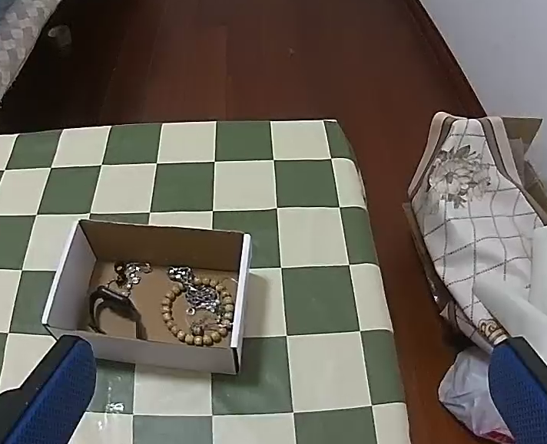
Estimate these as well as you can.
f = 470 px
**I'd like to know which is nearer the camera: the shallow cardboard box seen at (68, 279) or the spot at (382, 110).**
The shallow cardboard box seen at (68, 279).

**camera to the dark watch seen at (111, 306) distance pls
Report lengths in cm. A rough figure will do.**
Roughly 48cm.

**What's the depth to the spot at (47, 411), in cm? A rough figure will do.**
Roughly 9cm.

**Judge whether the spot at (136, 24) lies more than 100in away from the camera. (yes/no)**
No.

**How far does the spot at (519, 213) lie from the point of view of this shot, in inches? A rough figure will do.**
Roughly 35in.

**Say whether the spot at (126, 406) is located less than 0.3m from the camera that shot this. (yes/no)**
No.

